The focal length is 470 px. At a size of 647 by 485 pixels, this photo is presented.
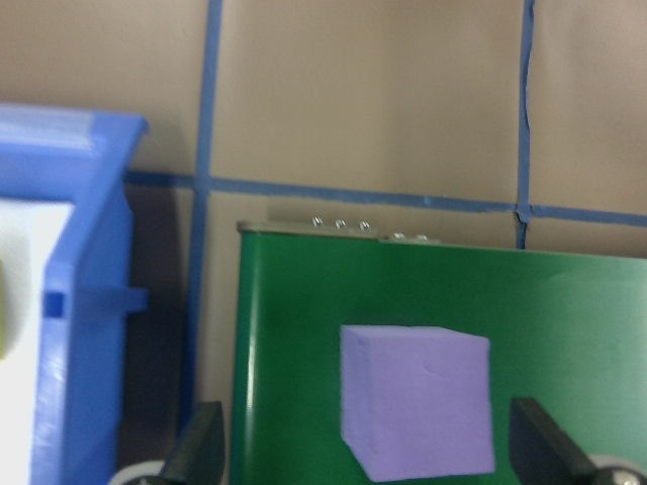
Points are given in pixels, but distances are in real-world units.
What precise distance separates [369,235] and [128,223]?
159 mm

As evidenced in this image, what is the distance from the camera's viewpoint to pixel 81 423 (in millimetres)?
208

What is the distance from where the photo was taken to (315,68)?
1.142ft

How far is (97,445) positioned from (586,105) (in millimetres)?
416

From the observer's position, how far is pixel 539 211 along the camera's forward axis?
364 millimetres

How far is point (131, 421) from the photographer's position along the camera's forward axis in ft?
1.009

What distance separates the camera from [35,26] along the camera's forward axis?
1.050ft

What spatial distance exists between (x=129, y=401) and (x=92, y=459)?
84mm

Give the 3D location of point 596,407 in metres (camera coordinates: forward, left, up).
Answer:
(0.282, -0.163, -0.100)

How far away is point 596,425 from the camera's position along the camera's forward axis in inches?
11.04

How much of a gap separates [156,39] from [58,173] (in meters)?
0.127

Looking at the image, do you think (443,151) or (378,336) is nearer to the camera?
(378,336)

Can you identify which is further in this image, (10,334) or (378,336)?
(10,334)

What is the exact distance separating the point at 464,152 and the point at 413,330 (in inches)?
6.64

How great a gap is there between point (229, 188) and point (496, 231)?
203 mm

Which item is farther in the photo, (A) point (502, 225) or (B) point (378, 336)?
(A) point (502, 225)

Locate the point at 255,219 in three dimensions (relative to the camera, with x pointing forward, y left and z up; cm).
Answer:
(33.2, 5.1, 1.7)

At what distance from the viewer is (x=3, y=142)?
24.9 centimetres

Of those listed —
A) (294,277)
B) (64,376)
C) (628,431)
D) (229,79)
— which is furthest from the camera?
(229,79)

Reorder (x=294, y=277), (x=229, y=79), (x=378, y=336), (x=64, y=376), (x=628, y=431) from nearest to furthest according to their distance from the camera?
(x=64, y=376)
(x=378, y=336)
(x=294, y=277)
(x=628, y=431)
(x=229, y=79)

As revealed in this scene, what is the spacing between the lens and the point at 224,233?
327 millimetres

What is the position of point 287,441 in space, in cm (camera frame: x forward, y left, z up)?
(25.3, 2.2, -10.7)

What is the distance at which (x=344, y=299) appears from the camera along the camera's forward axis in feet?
0.869
